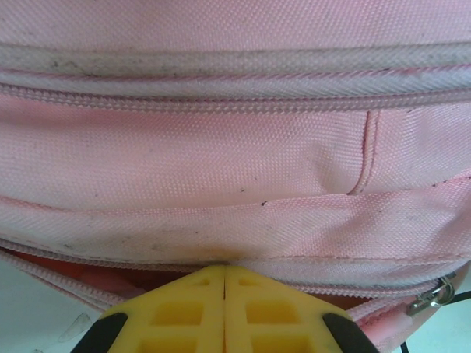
Distance from the claw tips to the metal zip slider at (437,298) is estimated at 0.067 m.
